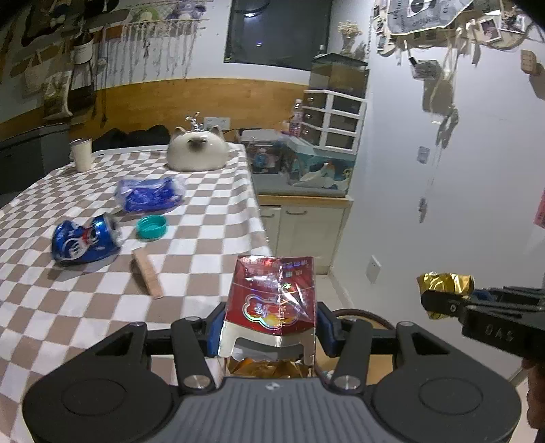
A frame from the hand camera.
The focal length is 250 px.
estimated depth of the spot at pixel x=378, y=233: 104cm.
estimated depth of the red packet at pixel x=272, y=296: 14cm.
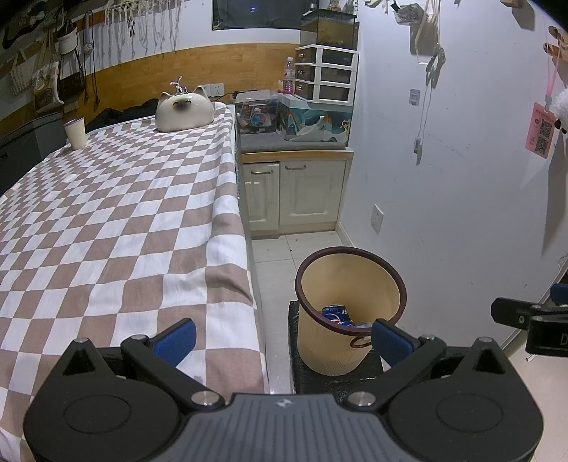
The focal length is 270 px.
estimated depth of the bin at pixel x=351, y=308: 73cm.
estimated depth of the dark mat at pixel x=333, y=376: 66cm.
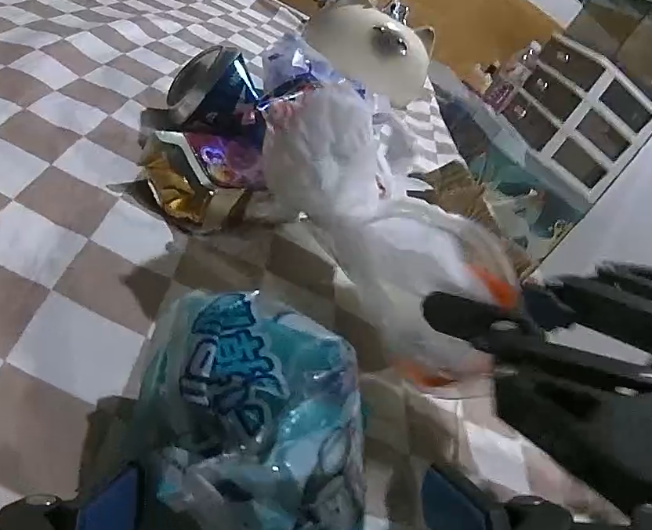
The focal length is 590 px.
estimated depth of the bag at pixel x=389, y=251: 23cm.
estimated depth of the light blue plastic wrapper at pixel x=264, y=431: 14cm.
